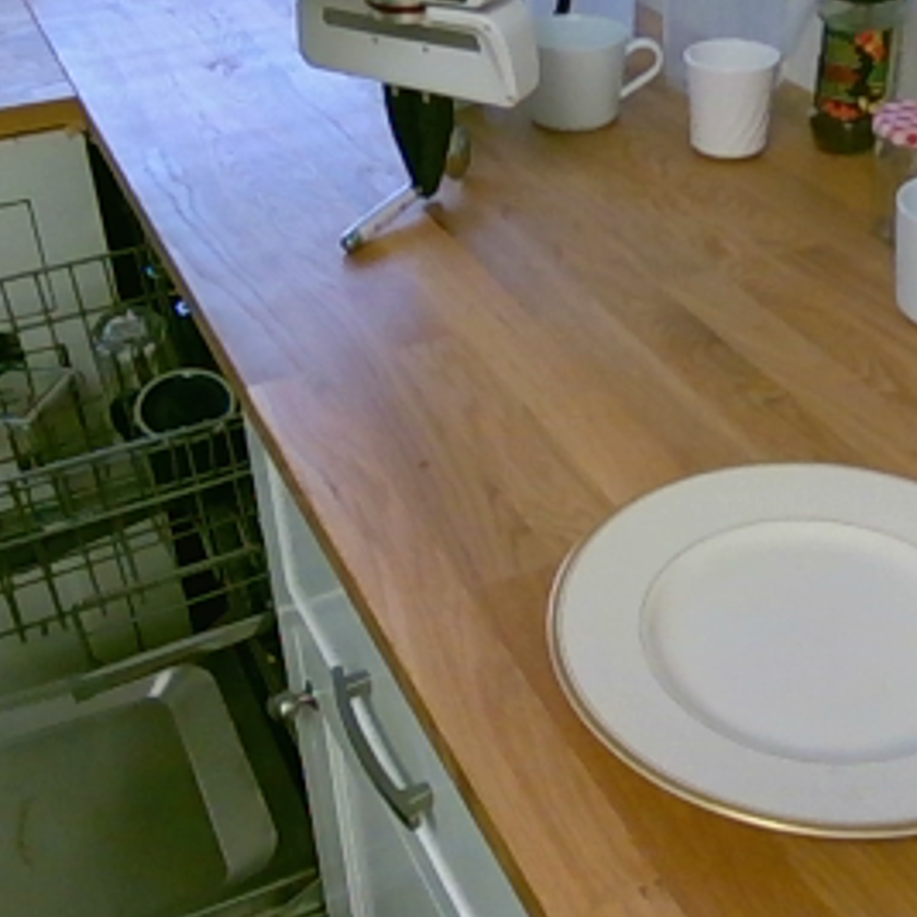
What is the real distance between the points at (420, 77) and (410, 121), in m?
0.049
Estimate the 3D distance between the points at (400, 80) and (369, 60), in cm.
2.9
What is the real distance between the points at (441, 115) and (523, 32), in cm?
10.3
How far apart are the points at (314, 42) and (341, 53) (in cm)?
2.6
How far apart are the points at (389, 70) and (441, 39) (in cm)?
5.9
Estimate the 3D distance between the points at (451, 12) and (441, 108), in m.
0.093
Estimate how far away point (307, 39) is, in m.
1.031
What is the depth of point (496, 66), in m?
0.956
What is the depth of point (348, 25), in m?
1.003
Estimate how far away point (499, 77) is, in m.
0.959
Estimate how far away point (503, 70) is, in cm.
95.1
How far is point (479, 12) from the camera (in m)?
0.929
